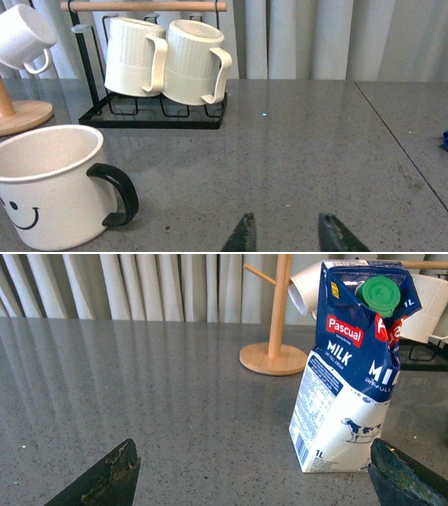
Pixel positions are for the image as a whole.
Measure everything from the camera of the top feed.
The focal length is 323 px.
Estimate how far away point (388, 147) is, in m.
0.460
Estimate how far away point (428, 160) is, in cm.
42.8
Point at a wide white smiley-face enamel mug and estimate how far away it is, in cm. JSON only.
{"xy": [43, 188], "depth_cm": 25.2}
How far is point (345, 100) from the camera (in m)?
0.616
